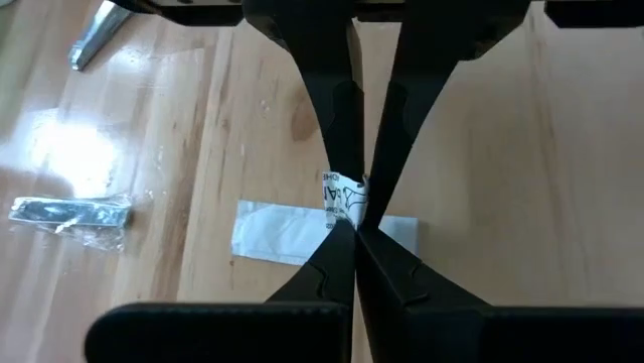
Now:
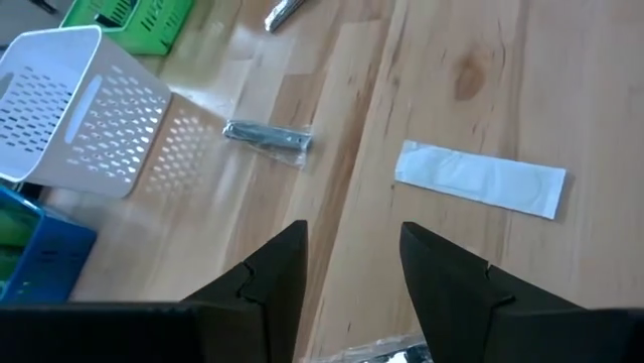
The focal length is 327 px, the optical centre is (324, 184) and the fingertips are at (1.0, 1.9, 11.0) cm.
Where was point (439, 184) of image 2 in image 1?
[283, 253]
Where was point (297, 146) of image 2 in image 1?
[112, 224]
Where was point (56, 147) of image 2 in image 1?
out of view
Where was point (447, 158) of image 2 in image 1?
[289, 219]
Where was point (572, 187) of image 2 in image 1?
[427, 233]
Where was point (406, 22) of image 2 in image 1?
[232, 52]
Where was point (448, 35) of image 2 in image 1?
[278, 63]
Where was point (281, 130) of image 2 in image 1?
[89, 205]
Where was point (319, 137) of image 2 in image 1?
[142, 206]
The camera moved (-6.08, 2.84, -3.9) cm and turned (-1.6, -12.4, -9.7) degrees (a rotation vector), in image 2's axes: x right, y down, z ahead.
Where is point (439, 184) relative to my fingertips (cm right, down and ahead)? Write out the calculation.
Same point in image 1: (283, 253)
Lens distortion: small
Without the rotation = (283, 253) rotated by (1.6, 12.4, 9.7) degrees = (344, 241)
Parallax in x = 344 - 439 = -95 px
Pixels from centre = 344 - 324 = 20 px
Depth = (focal length * move right - pixels from centre * move ahead) / parallax = (327 * (-6.08) - 20 * (-3.9)) / (-95) = (-1988.16 - (-78)) / (-95) = -1910.16 / (-95) = 20.1 cm
Right of the camera = (x - centre x) * depth / focal length = (439 - 324) * 20.1 / 327 = 7.1 cm
Down from the camera = (y - centre y) * depth / focal length = (184 - 184) * 20.1 / 327 = 0.0 cm
From the fingertips = (right, down, depth) - fingertips = (7.1, 0.0, 20.1) - (1.0, 1.9, 11.0) = (6.1, -1.9, 9.1) cm
If I closed now, would that point be between the fingertips? no
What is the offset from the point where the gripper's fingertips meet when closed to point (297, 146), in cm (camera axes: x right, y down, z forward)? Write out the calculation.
Same point in image 1: (112, 224)
Lens distortion: small
Without the rotation = (112, 224) rotated by (1.6, 12.4, 9.7) degrees = (199, 184)
Parallax in x = 199 - 297 = -98 px
Pixels from centre = 199 - 324 = -125 px
Depth = (focal length * move right - pixels from centre * move ahead) / parallax = (327 * (-6.08) - (-125) * (-3.9)) / (-98) = (-1988.16 - 487.5) / (-98) = -2475.66 / (-98) = 25.3 cm
Right of the camera = (x - centre x) * depth / focal length = (297 - 324) * 25.3 / 327 = -2.1 cm
Down from the camera = (y - centre y) * depth / focal length = (146 - 184) * 25.3 / 327 = -2.9 cm
From the fingertips = (right, down, depth) - fingertips = (-2.1, -2.9, 25.3) - (1.0, 1.9, 11.0) = (-3.1, -4.8, 14.3) cm
If I closed now, would that point be between the fingertips? no
